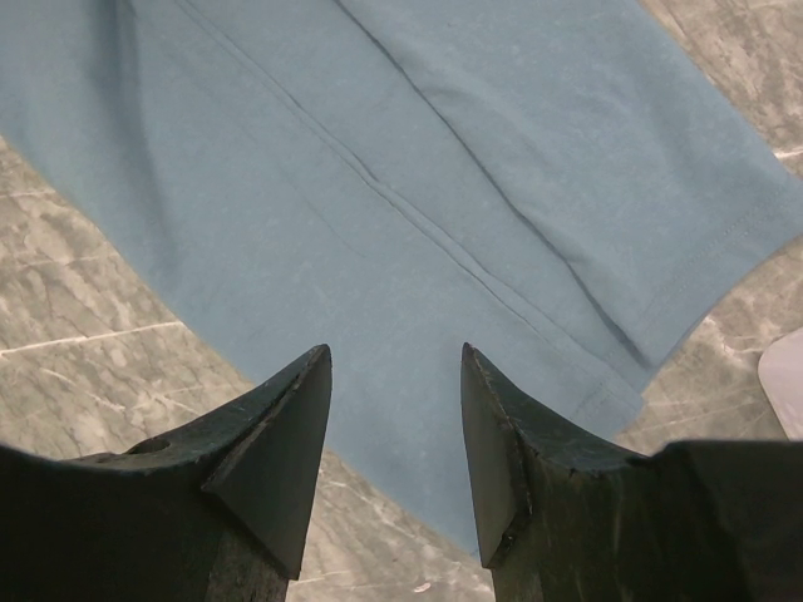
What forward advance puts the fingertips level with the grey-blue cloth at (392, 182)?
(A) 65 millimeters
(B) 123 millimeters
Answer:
(B)
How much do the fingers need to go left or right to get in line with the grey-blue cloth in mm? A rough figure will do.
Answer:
Left: 5 millimeters
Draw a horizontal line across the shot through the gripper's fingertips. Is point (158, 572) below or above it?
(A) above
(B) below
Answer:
(B)
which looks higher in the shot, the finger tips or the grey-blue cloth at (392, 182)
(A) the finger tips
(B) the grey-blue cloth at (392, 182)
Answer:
(B)
